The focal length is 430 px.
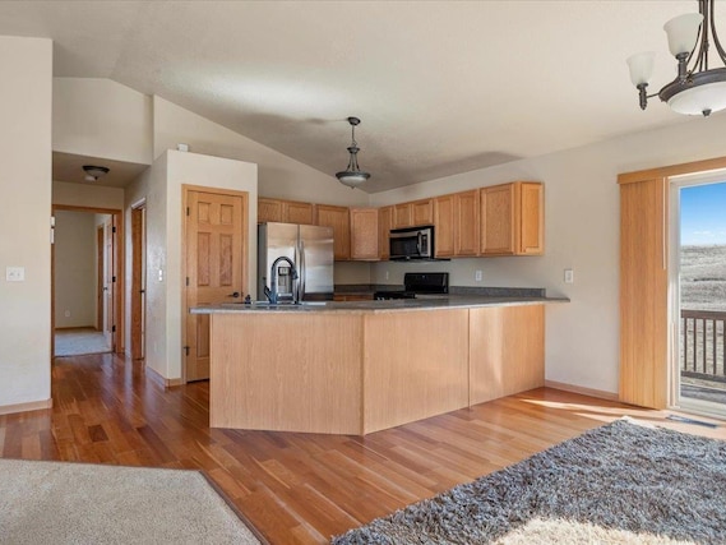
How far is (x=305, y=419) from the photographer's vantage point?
3.13 m

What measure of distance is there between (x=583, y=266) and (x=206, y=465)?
3691mm

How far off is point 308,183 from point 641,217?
4094mm

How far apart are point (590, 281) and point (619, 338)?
1.92ft

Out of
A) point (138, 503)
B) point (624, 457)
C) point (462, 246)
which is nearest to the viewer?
point (138, 503)

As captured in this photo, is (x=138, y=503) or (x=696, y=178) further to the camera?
(x=696, y=178)

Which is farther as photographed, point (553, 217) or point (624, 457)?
point (553, 217)

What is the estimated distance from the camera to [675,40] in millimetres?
1748

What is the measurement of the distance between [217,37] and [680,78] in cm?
319

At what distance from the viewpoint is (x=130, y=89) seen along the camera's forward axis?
193 inches

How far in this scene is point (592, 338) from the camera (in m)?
4.13

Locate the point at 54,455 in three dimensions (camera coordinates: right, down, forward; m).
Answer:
(-1.93, 1.14, 2.72)

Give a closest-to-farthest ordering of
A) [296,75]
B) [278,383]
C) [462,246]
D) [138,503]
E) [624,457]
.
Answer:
[138,503], [624,457], [278,383], [296,75], [462,246]

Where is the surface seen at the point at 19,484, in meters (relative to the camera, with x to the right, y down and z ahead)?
(-1.84, 1.14, 2.33)

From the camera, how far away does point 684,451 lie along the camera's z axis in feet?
8.93

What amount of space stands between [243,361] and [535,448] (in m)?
2.10

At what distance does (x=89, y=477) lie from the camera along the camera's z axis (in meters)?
2.41

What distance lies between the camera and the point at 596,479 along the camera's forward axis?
7.69ft

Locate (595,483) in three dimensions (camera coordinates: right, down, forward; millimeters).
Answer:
(1243, 1127, 2301)

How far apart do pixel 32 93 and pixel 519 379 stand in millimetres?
5077

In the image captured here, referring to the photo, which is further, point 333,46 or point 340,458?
point 333,46

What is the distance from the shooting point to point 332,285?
5.64 meters

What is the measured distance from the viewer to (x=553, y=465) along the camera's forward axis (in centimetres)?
252
